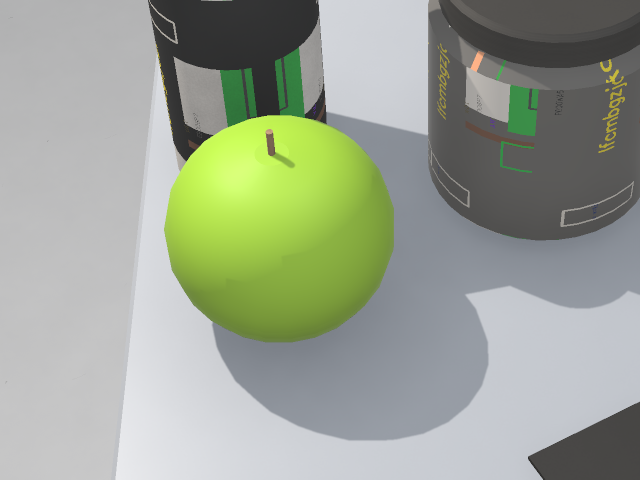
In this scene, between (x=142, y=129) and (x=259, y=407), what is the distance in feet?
4.128

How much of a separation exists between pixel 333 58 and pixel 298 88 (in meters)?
0.095

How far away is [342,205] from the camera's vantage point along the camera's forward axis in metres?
0.487

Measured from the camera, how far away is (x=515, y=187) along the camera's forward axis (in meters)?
0.534

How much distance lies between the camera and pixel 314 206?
483 millimetres

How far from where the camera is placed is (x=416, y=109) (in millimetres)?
612

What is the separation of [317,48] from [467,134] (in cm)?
6.7

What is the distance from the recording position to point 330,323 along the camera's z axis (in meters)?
0.505

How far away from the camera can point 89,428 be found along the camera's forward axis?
1458 mm

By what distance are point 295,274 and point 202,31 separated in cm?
9.7

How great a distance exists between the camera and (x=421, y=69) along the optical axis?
62.9 centimetres

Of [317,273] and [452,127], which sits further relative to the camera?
[452,127]

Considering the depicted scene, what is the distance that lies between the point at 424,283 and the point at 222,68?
4.35 inches

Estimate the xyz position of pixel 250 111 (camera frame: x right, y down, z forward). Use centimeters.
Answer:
(-2.6, -4.8, 54.2)

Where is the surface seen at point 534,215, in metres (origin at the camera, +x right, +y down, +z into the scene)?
(0.080, -0.009, 0.542)

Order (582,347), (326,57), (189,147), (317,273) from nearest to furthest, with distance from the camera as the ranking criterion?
1. (317,273)
2. (582,347)
3. (189,147)
4. (326,57)

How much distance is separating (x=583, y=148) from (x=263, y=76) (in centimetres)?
11.8

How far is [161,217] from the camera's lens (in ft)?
1.899

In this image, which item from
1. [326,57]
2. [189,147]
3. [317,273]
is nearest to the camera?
[317,273]

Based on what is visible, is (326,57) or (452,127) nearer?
(452,127)

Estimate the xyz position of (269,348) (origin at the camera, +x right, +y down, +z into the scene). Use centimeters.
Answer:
(-1.8, 4.0, 53.2)

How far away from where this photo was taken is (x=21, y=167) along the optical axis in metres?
1.712
